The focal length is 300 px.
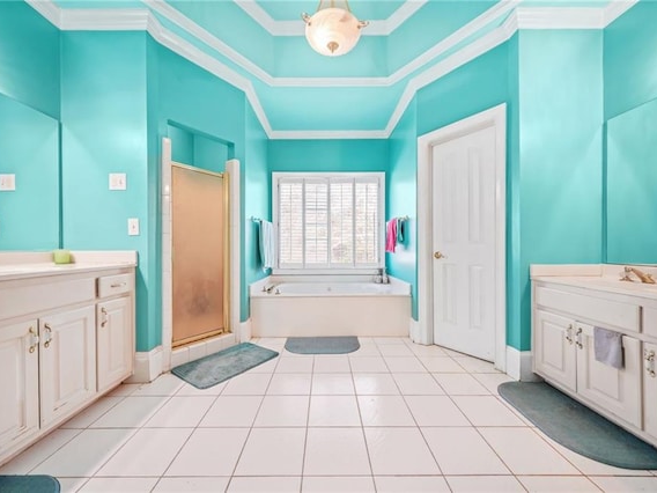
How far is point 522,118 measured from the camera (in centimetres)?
220

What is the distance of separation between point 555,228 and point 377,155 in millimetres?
2575

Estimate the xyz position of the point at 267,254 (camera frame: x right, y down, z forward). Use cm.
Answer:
(-76, 9, 371)

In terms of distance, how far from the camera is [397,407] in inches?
73.5

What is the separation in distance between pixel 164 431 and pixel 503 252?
260cm

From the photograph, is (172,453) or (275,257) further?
(275,257)

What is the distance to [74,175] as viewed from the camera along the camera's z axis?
222 cm

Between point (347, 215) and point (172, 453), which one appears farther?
point (347, 215)

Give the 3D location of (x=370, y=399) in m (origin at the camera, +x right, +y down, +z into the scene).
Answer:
(0.28, 1.02, 1.97)

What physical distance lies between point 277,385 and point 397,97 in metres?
3.09

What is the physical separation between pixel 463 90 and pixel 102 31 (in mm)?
2915

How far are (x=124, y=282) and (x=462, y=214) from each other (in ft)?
9.19

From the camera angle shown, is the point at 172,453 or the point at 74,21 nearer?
the point at 172,453

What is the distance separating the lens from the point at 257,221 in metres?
3.58

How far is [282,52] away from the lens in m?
2.90

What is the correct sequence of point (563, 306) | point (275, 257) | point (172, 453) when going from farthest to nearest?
1. point (275, 257)
2. point (563, 306)
3. point (172, 453)

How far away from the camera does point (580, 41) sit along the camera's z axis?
221 cm

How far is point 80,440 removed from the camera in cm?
159

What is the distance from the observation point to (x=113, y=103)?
7.29ft

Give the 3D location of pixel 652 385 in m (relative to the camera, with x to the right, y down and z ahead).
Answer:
(1.55, 0.66, 1.40)

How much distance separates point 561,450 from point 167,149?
10.5 ft

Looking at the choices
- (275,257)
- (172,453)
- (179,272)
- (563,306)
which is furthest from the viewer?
(275,257)

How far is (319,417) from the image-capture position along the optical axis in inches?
69.6
